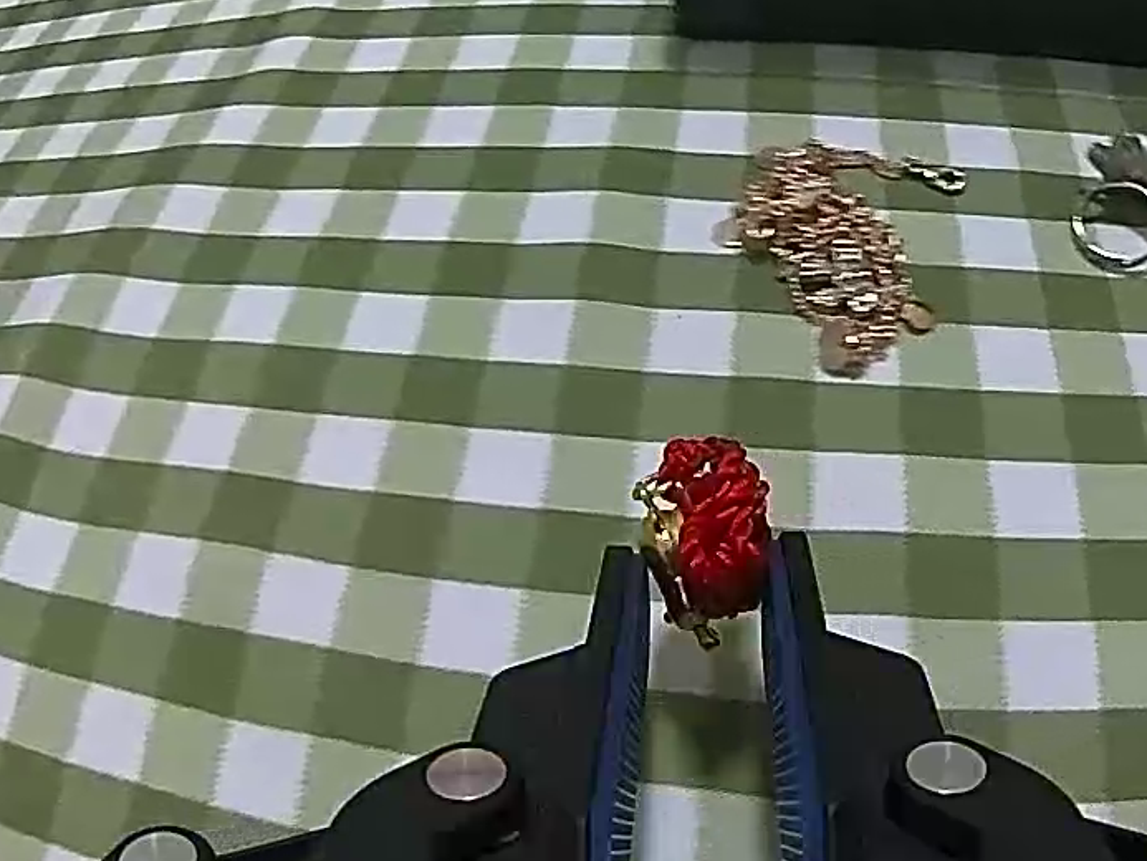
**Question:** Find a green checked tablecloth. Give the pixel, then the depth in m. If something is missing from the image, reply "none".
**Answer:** 115,293, 0.190 metres

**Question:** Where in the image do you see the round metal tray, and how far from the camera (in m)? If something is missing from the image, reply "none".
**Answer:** none

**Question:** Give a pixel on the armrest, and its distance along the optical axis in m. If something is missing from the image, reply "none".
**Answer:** none

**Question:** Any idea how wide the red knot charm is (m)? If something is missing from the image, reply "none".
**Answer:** 0.014

